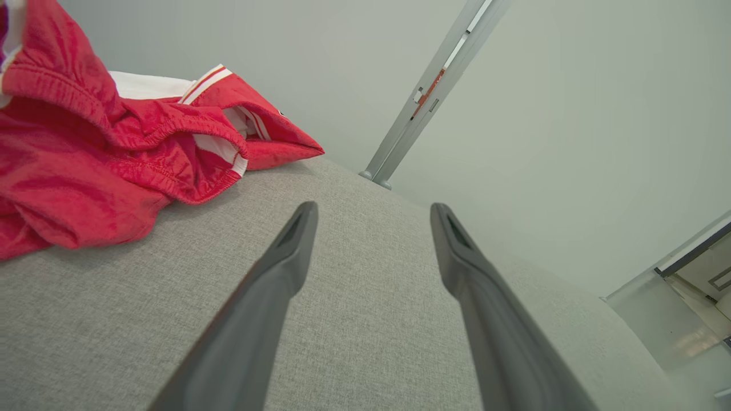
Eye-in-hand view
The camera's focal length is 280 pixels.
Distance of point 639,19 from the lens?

~57.5 cm

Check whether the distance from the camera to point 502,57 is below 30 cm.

nope

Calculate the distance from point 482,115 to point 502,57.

~13.4 cm

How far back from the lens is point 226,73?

~32.3 cm

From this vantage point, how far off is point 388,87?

~67.2 cm

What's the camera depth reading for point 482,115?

~69.2 cm

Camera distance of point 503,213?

~83.6 cm

